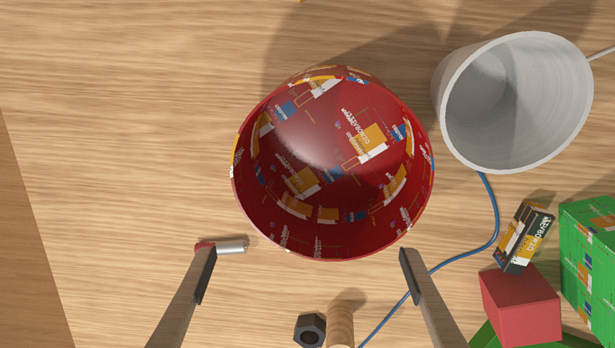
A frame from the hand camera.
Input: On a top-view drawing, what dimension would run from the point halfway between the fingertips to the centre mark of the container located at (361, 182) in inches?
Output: 1.0 inches
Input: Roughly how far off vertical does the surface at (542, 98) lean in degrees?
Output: 10°
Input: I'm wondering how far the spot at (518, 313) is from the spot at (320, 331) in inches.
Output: 7.3 inches
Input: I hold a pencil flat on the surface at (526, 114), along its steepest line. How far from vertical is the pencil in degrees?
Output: 9°
